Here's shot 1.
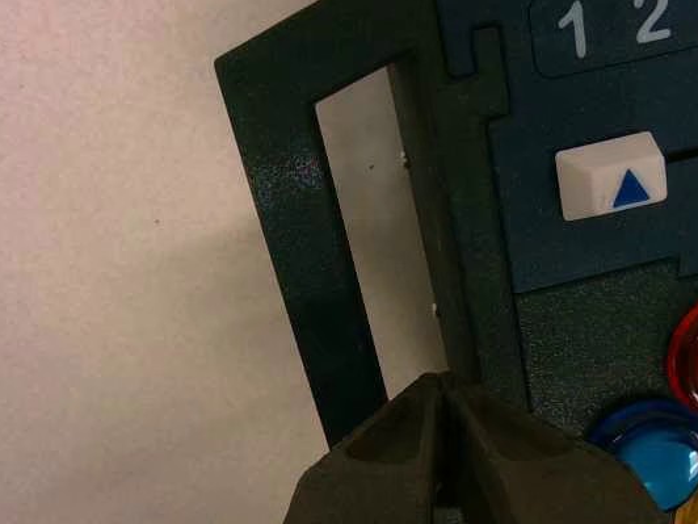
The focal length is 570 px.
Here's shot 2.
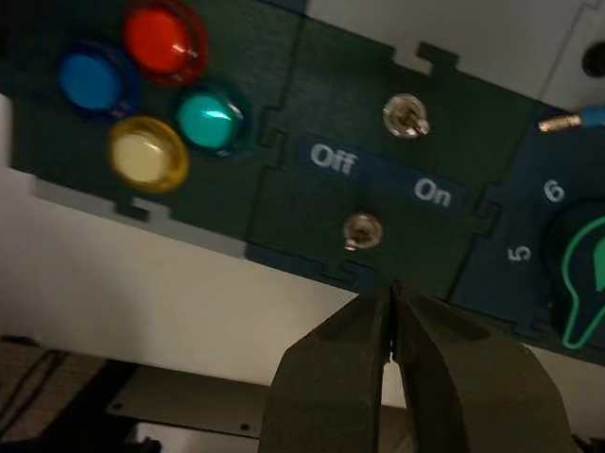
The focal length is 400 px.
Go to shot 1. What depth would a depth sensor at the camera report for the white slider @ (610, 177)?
approx. 10.8 cm
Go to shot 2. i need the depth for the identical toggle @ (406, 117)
approx. 16.8 cm
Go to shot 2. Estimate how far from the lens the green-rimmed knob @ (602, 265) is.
approx. 16.7 cm
